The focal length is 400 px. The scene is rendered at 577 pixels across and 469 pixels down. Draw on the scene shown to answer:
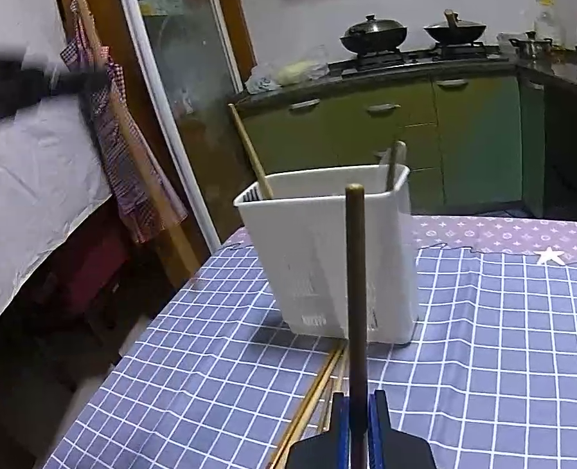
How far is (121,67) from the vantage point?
121.0cm

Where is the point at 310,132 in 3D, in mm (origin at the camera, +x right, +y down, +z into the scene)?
(90, -473, 1790)

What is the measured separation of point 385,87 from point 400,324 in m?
1.513

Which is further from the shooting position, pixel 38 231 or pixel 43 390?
pixel 43 390

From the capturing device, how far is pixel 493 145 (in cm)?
163.9

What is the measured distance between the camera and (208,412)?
0.353 m

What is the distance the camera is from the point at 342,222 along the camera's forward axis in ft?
1.001

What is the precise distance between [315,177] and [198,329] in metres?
0.242

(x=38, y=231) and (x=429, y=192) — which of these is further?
(x=429, y=192)

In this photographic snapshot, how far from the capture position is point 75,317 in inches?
52.40

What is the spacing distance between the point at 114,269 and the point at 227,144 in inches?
28.34

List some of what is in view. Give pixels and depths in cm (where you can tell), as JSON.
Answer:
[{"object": "white bin", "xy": [330, 254], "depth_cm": 32.8}, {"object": "checked tablecloth", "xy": [516, 370], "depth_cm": 28.4}, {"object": "darker chopstick", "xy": [356, 286]}]

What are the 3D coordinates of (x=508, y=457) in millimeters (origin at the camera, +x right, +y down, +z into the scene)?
(157, 157, 220)

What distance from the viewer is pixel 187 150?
1397 mm

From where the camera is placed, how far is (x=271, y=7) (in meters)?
2.000

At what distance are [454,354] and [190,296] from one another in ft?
1.222

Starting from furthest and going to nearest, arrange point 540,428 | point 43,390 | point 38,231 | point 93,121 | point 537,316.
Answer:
point 43,390, point 93,121, point 38,231, point 537,316, point 540,428

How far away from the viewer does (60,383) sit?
5.398ft
